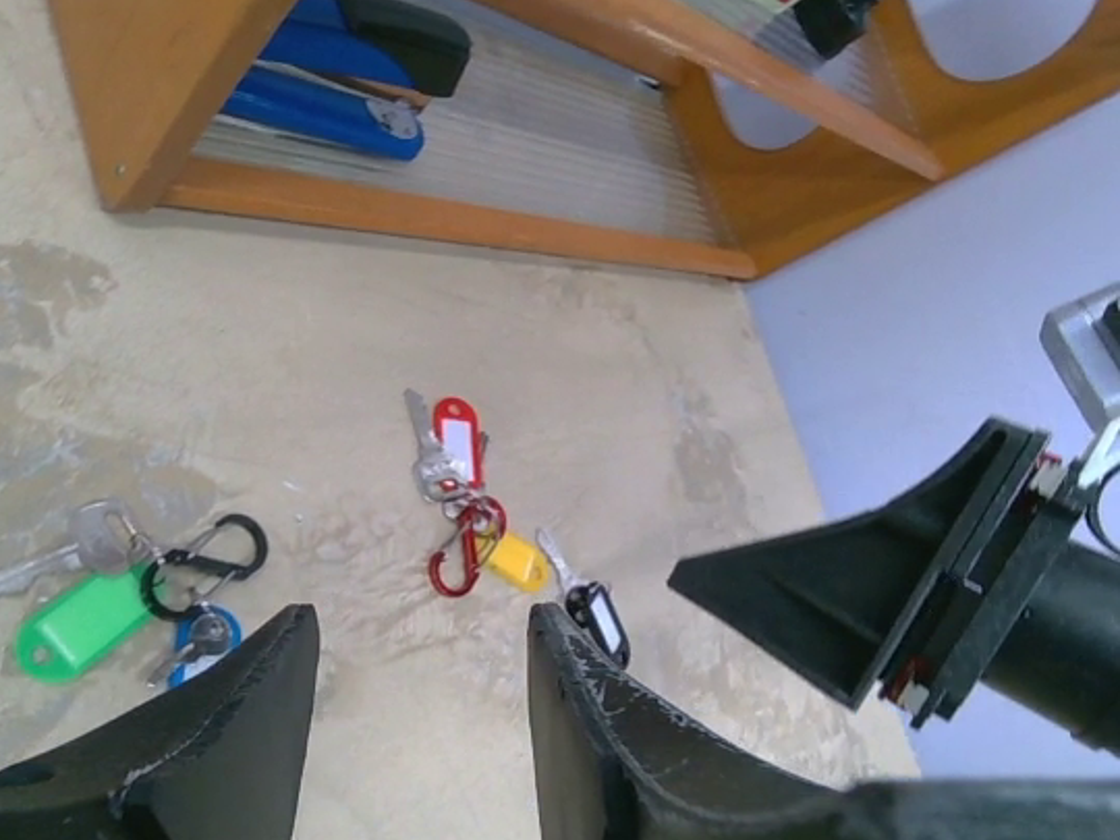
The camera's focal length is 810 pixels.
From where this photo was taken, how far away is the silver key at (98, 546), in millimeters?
254 mm
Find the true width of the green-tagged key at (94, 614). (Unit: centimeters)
2.3 cm
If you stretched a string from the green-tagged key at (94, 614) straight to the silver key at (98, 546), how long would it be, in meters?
0.022 m
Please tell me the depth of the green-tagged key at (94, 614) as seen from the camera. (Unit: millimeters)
246 mm
